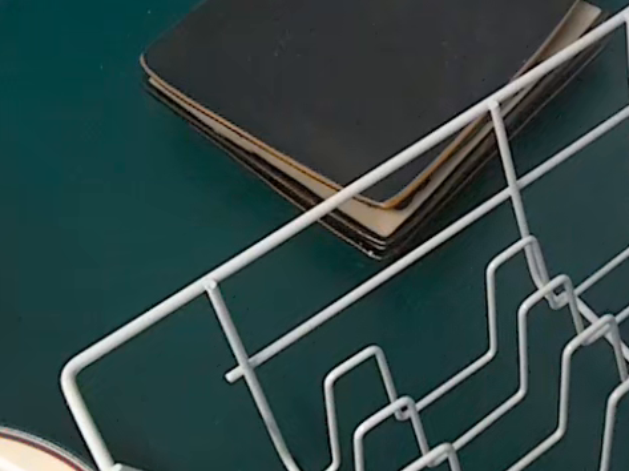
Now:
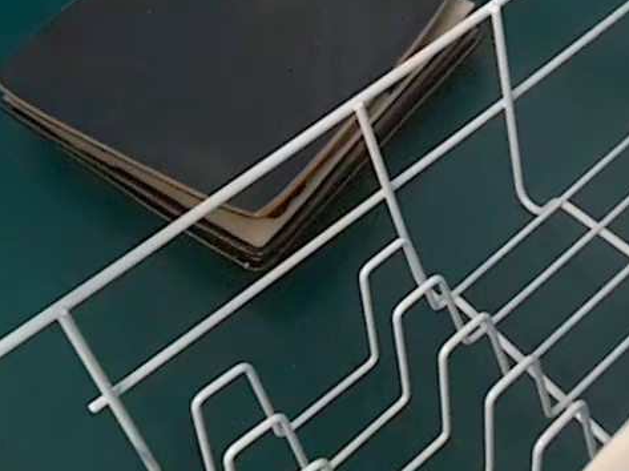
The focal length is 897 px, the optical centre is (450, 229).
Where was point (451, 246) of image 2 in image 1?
[572, 248]
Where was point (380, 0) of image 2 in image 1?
[511, 3]
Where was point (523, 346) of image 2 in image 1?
out of view
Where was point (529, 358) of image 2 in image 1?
out of view
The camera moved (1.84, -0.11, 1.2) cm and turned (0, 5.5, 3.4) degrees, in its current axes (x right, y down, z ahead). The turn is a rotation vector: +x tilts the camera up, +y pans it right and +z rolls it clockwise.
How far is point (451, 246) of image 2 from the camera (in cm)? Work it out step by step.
Match in image 1: (572, 248)
Lens distortion: small
Corrected for the turn = (572, 248) rotated by (0, -5.5, -3.4) degrees = (486, 243)
Shift in x = 486 − 451 = 35 px
Pixels from centre = 486 − 450 = 36 px
Depth = (focal length × move right − pixels from centre × move ahead) ÷ shift = (897 × 1.84 − 36 × 1.2) ÷ 35 = (1650.48 − 43.2) ÷ 35 = 1607.28 ÷ 35 = 45.9 cm
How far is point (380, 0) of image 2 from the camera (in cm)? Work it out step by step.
Match in image 1: (511, 3)
Lens distortion: small, but non-square pixels can throw off triangulation
Estimated depth ≈ 53.6 cm
